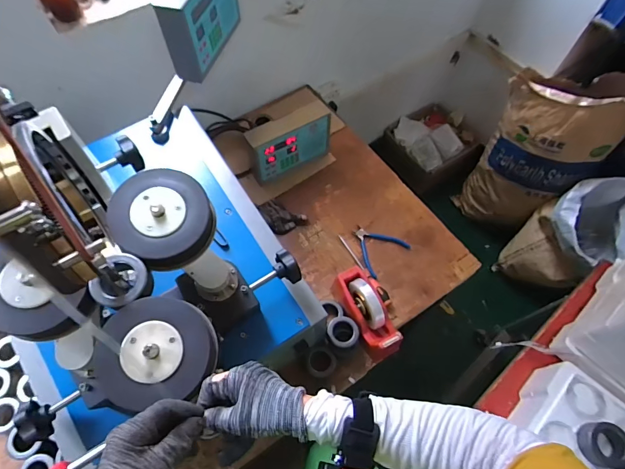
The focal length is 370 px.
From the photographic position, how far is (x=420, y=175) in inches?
64.58

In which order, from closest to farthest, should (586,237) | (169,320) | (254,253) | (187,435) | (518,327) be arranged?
(187,435)
(169,320)
(254,253)
(518,327)
(586,237)

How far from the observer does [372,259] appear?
942 mm

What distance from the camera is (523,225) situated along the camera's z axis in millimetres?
1478

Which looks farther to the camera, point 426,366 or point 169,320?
point 426,366

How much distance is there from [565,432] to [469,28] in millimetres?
1403

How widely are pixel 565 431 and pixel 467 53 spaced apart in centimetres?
145.9

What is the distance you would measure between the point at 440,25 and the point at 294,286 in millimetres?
1244

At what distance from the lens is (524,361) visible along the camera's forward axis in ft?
2.568

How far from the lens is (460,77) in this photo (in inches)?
65.82

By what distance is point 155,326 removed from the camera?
1.419ft

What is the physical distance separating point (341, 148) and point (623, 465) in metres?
0.936

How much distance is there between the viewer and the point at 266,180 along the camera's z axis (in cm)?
102.4

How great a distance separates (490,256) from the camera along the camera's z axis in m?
1.648

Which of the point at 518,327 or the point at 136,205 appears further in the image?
the point at 518,327

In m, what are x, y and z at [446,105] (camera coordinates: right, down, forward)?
(0.611, -0.583, 1.780)

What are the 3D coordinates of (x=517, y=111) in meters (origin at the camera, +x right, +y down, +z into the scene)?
(0.680, -0.405, 1.301)

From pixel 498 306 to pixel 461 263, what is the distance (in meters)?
0.823

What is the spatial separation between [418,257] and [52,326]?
30.82 inches

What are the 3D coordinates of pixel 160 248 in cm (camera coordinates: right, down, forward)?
(-19.6, 2.0, 47.1)

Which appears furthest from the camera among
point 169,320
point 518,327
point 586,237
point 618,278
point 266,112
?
point 586,237

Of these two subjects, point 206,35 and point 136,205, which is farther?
point 206,35

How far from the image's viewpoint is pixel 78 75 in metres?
0.818
